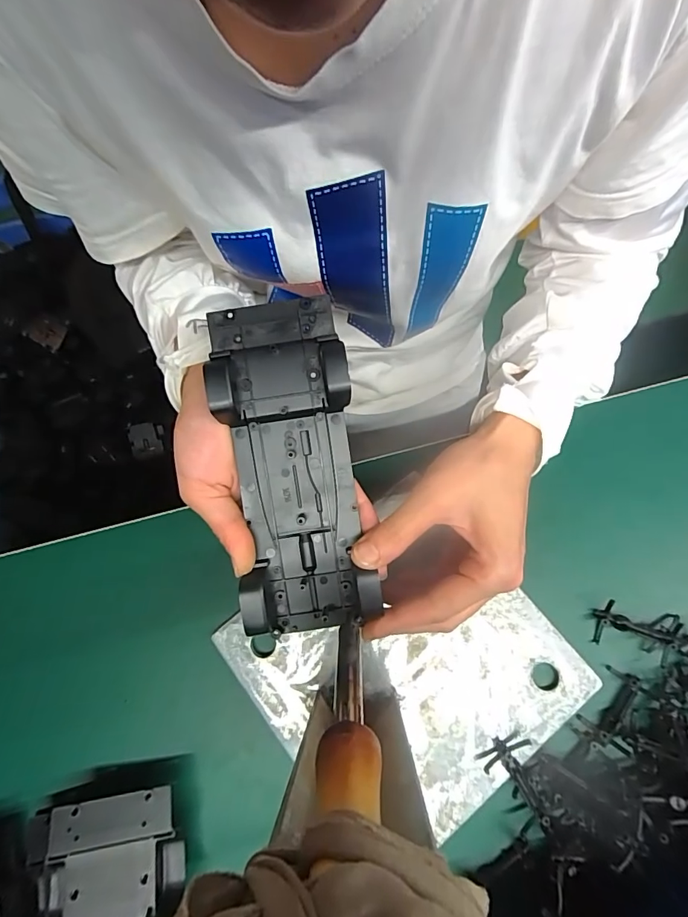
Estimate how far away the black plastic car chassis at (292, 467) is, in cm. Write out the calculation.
Opposite edges: (262, 304), (315, 630)
Actual size ≈ 19.0 cm
Size in pixels = sqrt((315 - 262)^2 + (630 - 304)^2) = 330 px
Focal length ≈ 430 px
Distance = focal length * actual size / size in pixels = 430 * 19.0 / 330 = 24.8 cm
